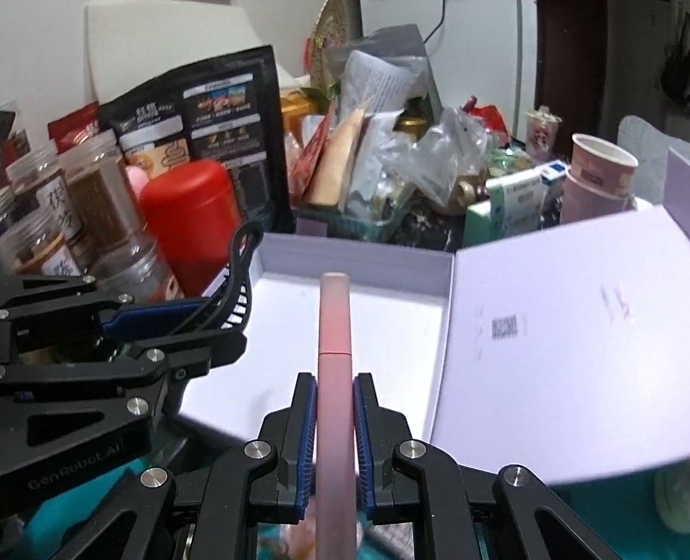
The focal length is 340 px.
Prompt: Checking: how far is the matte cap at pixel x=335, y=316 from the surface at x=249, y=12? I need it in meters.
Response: 0.708

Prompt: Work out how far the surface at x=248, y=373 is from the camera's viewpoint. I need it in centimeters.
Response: 29.6

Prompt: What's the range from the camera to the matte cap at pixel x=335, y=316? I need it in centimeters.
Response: 13.5

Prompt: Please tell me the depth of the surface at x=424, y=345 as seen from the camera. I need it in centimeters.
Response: 30.7

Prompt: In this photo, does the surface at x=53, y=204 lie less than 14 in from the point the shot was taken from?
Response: yes

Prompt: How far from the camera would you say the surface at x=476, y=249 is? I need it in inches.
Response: 11.9

